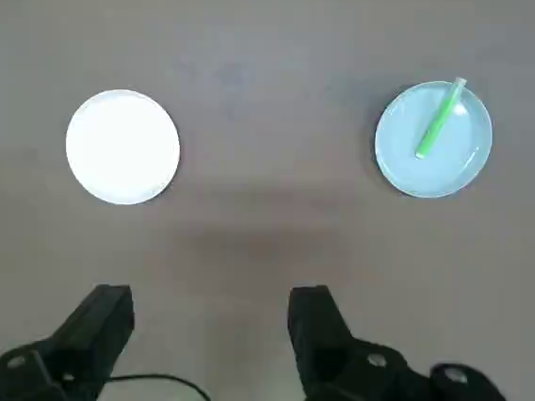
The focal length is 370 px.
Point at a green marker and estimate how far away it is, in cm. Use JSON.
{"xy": [425, 147], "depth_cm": 58.5}
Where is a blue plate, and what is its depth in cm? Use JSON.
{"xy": [458, 155], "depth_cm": 59.1}
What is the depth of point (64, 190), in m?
0.612
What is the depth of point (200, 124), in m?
0.595
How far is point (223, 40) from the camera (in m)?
0.575
